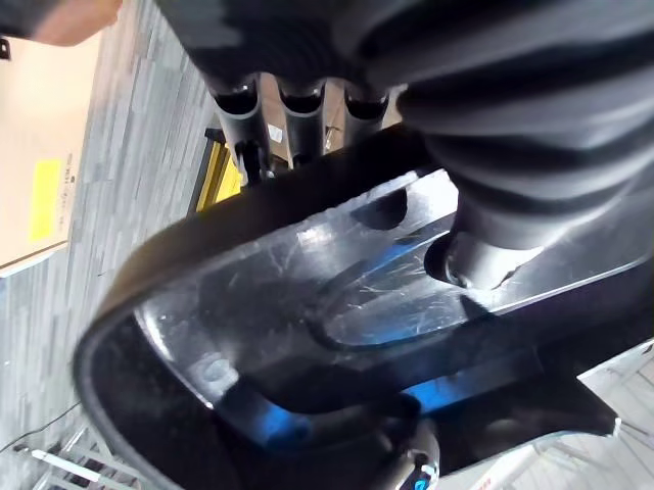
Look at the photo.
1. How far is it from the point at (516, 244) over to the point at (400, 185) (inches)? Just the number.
1.3
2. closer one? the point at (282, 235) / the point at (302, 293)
point at (282, 235)
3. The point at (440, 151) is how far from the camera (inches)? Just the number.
2.6
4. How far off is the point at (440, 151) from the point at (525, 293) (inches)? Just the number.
6.7
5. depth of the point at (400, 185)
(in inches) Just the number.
3.4
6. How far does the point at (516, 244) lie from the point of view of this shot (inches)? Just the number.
3.1
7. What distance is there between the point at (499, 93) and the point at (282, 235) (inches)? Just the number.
2.4
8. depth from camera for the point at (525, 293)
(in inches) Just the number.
7.9
